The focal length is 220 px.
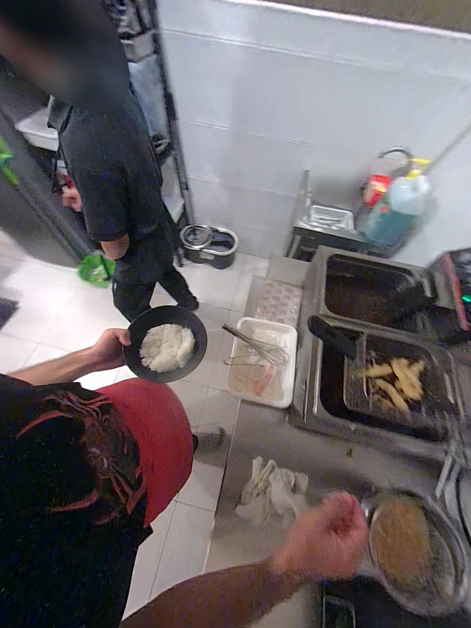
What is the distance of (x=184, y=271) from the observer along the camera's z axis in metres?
2.023

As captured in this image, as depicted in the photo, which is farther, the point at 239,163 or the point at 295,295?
the point at 239,163

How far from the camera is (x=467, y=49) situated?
2.365 feet

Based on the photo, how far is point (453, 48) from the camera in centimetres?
73.3

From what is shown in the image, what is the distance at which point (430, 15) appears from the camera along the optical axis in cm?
68.5

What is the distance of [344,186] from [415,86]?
1.925 feet

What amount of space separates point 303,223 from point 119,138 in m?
0.835

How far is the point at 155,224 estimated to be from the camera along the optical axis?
1197 millimetres

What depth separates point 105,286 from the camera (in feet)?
6.787

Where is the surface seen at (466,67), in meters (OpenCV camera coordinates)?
(0.795, -0.848, 0.752)

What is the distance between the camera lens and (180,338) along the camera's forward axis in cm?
55.1

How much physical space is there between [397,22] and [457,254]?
774mm

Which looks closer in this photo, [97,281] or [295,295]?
[295,295]

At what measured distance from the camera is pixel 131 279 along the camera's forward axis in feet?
4.685

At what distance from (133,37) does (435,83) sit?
122.2 centimetres

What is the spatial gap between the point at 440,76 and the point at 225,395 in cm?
179.3

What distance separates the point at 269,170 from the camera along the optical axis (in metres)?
1.572

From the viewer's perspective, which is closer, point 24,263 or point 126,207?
point 126,207

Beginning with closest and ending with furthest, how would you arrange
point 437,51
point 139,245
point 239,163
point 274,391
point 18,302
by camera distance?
point 274,391, point 437,51, point 139,245, point 239,163, point 18,302

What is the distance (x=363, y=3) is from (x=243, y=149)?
86.8cm

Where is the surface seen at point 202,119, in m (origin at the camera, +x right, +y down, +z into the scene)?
(-0.209, -1.234, 1.390)

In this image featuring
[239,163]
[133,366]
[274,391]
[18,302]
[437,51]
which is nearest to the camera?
[133,366]

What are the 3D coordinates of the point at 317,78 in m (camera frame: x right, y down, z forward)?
(0.382, -1.092, 1.016)
